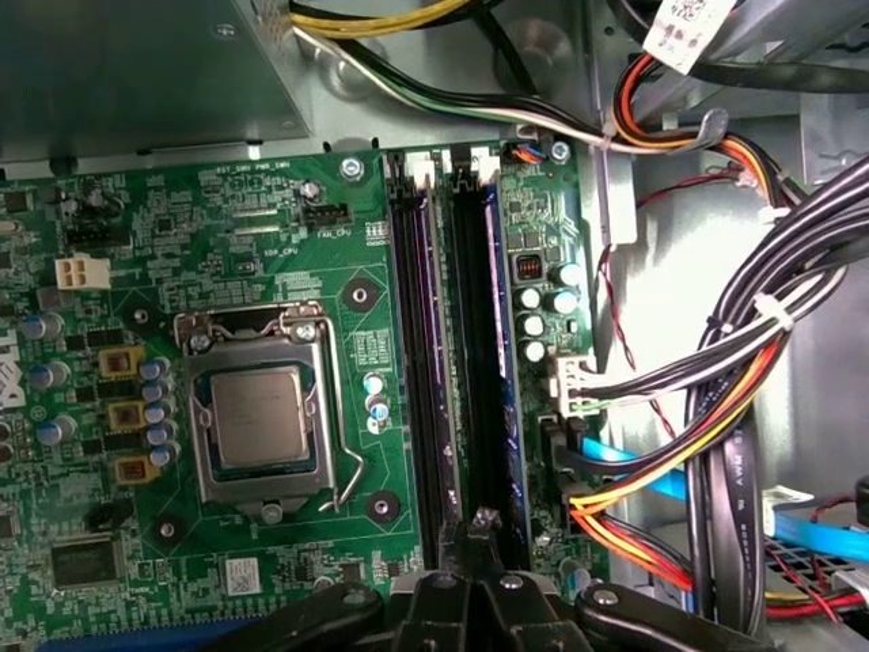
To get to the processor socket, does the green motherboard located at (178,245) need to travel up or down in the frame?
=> down
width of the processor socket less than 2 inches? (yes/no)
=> Yes
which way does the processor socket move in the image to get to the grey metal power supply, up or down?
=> up
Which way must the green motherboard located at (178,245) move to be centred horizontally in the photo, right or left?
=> right
